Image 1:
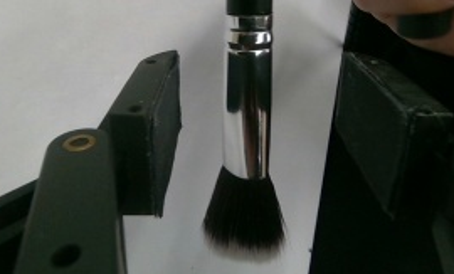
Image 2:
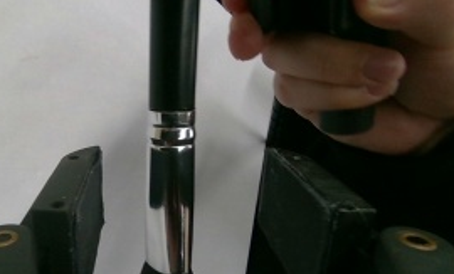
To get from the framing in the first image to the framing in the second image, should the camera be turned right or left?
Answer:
Right
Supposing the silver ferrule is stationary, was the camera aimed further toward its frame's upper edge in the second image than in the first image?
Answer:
Yes
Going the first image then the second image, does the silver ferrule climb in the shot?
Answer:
No
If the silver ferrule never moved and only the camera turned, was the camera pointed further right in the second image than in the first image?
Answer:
Yes
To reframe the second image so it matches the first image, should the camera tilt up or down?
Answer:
Down
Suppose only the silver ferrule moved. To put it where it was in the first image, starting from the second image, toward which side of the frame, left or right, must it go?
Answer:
Right
